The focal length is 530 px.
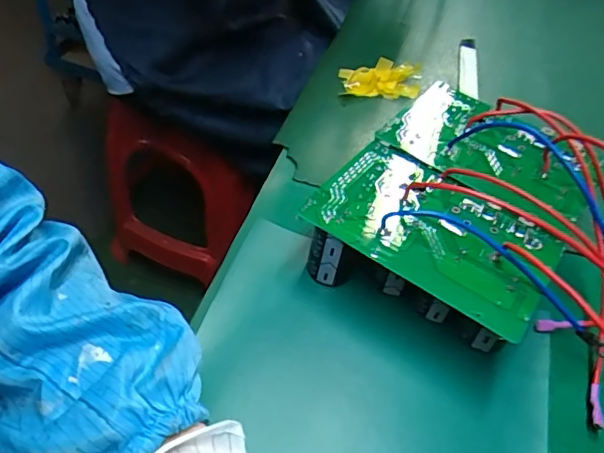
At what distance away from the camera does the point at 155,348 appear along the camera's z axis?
0.293 m

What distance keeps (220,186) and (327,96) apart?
0.464 m

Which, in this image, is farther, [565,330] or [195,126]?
[195,126]

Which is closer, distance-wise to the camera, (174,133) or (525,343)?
(525,343)

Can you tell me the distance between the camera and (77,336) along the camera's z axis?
0.292 m

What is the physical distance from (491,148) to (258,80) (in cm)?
44.9

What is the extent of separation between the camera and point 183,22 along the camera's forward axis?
768 millimetres

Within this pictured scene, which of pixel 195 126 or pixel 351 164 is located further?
pixel 195 126

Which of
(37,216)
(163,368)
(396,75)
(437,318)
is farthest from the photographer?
(396,75)

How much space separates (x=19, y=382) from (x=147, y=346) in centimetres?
6.6

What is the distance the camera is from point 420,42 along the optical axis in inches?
26.53

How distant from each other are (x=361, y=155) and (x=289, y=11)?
48.0 cm

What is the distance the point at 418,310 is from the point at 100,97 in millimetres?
1502

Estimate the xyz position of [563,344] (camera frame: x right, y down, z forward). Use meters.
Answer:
(0.185, 0.083, 0.380)

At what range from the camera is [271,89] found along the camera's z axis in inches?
31.44

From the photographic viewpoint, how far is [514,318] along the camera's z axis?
1.051ft

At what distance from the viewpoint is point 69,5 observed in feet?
4.831

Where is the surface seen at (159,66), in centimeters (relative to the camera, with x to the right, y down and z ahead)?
(-21.0, -23.5, 78.0)

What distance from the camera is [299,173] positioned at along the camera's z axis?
46.0cm

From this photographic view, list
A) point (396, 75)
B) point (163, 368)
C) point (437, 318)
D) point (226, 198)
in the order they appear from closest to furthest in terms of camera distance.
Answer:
point (163, 368) < point (437, 318) < point (396, 75) < point (226, 198)

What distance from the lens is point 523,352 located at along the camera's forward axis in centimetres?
36.8

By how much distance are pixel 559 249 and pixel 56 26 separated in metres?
1.571

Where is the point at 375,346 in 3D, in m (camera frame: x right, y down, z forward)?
(0.050, 0.082, 0.367)
